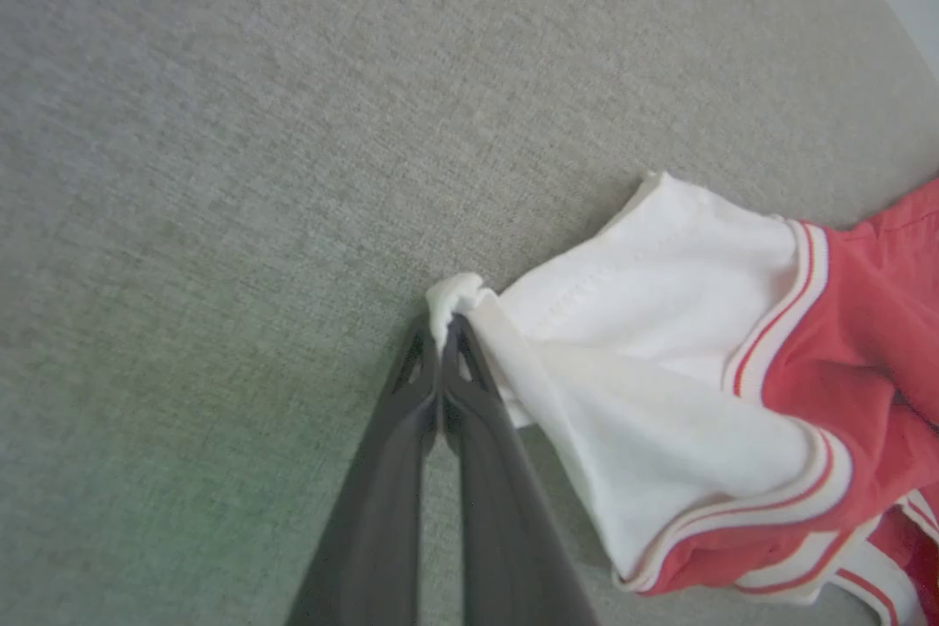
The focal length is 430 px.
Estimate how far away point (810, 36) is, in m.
0.180
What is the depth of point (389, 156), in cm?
10.4
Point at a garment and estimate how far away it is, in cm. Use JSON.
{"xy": [736, 349], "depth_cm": 13.9}
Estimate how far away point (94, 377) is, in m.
0.083
